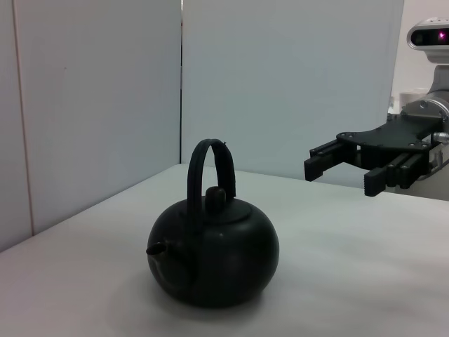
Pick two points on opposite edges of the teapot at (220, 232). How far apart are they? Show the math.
Real size ≈ 12.0 cm
Edge pixels: (172, 205), (277, 263)
Size in pixels = sqrt((277 - 172)^2 + (263 - 205)^2) = 120 px
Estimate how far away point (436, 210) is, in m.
0.69
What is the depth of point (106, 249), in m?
0.53
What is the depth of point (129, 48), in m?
0.70
